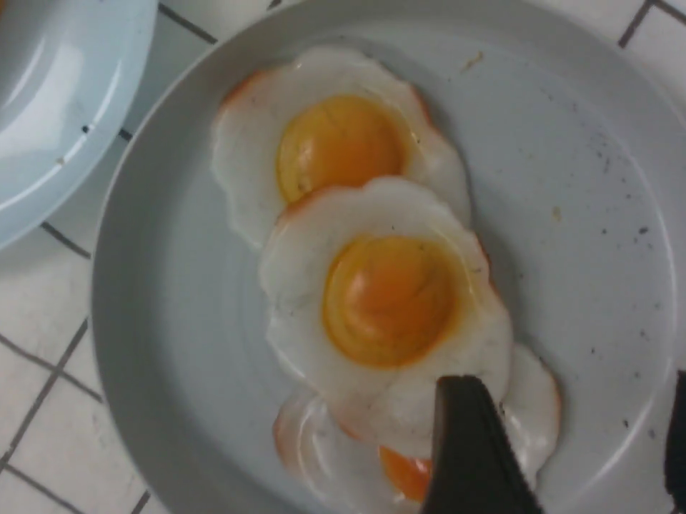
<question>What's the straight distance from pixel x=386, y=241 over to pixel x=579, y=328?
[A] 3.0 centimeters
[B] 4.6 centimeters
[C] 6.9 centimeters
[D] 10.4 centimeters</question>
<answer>C</answer>
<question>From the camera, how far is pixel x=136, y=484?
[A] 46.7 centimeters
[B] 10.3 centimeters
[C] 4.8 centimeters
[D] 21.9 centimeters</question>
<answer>D</answer>
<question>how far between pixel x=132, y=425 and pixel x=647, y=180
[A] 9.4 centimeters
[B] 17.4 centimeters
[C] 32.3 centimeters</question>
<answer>B</answer>
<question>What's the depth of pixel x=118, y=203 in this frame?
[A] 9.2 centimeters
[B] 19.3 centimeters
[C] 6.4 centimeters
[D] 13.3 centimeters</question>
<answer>B</answer>
